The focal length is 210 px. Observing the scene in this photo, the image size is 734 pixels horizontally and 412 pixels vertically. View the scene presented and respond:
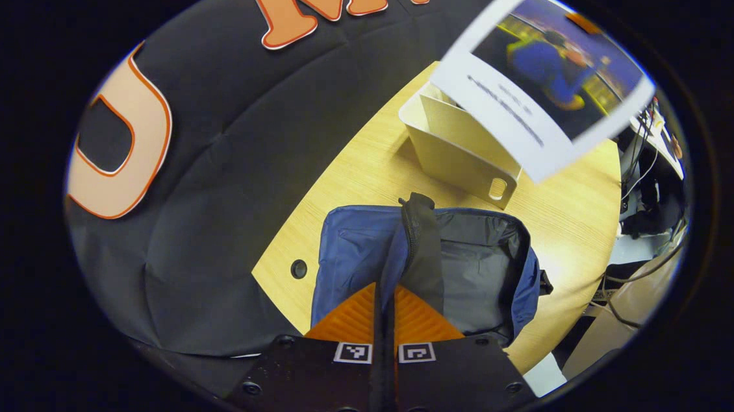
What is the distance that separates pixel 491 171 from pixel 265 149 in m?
0.428

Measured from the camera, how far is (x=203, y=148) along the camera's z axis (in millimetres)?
262

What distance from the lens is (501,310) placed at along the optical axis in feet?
0.926

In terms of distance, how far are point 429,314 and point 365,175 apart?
1.573 feet

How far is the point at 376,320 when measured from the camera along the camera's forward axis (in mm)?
91

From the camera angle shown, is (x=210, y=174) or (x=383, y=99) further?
(x=383, y=99)

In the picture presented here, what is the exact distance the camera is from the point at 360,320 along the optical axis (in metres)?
0.092

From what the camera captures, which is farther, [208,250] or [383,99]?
[383,99]

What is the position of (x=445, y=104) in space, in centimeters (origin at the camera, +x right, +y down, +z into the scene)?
(14.7, -21.8, 32.9)

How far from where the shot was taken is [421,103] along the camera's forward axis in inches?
14.34

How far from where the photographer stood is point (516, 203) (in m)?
0.364

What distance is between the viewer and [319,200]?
1.862 ft

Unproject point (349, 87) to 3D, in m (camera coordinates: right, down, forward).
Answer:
(-0.049, -0.340, 0.447)

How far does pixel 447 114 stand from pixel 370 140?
0.276 metres

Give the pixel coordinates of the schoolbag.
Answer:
(417, 270)

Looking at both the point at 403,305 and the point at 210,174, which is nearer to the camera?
the point at 403,305

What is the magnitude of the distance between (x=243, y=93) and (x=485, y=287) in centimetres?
58.7

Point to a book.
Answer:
(544, 79)

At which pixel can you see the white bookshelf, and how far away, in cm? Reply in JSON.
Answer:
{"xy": [459, 157], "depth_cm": 31.8}

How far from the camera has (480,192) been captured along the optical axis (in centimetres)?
37.9

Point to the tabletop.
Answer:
[566,212]
